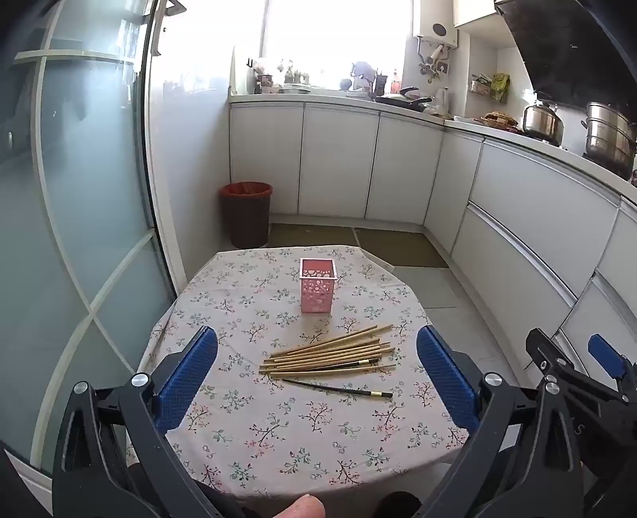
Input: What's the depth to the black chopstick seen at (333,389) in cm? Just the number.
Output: 38.5
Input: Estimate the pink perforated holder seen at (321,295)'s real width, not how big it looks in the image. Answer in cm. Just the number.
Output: 6.9
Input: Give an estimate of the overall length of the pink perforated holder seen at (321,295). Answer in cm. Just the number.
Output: 11.9
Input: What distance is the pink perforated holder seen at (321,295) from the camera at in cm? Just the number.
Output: 51.8
